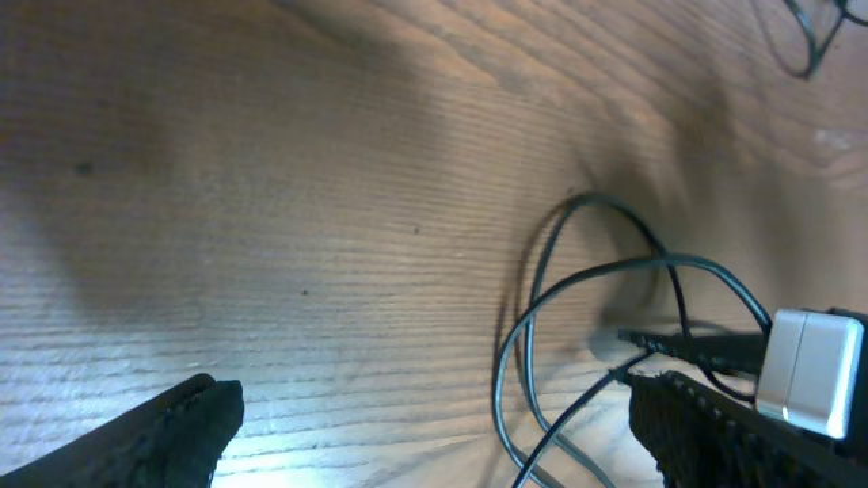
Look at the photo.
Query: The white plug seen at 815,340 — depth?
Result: about 15.9 cm
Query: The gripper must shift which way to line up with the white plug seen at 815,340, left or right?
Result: right
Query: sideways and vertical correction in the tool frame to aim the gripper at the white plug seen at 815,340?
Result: right 13.9 cm; down 2.9 cm
